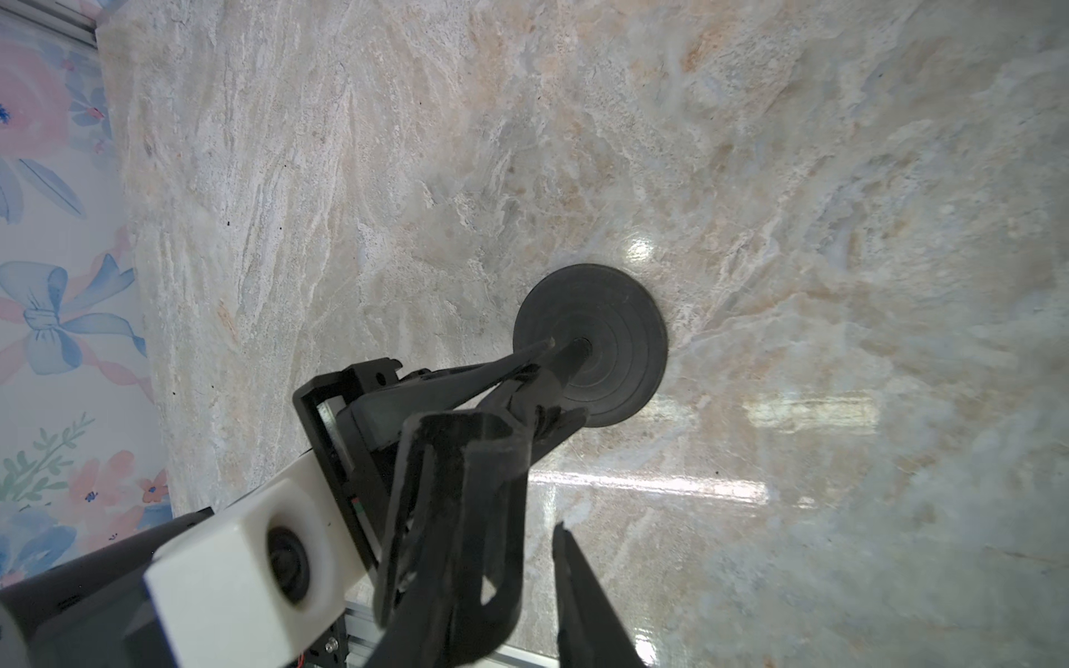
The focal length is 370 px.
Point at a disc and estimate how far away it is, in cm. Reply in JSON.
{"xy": [588, 302], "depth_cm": 28.3}
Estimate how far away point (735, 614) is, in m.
0.264
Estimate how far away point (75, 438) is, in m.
0.525
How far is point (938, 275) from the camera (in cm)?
20.9
